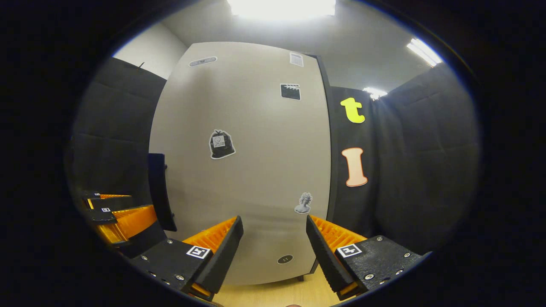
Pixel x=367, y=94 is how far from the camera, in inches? 37.0in
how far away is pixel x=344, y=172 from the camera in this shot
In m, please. 0.788m
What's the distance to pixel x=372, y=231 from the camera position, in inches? 25.3in
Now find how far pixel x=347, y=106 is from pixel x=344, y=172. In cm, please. 61.6cm
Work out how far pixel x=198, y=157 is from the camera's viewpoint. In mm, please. 174mm
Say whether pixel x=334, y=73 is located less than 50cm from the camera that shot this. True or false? False
